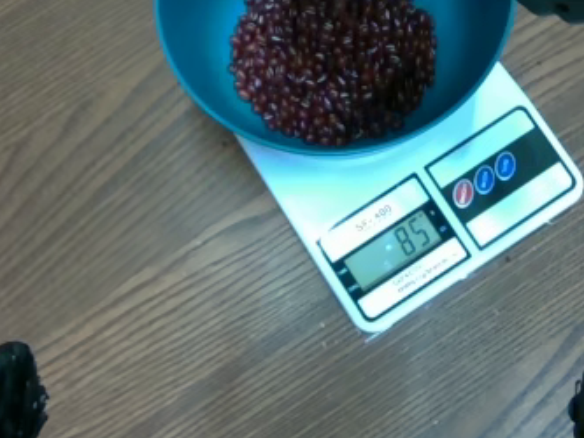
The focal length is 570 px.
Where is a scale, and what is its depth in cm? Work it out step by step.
Pixel: (409, 211)
Opposite edges: (303, 240), (527, 99)
Apparent size = sqrt((527 - 303)**2 + (240 - 99)**2) = 265 px
Real size ~ 15.1 cm
Distance from the camera = focal length * real size / apparent size = 570 * 15.1 / 265 = 32.5 cm
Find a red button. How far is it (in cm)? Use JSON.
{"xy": [463, 190], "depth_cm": 31.9}
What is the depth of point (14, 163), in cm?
36.4
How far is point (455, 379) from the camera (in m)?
0.312
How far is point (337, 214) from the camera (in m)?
0.319
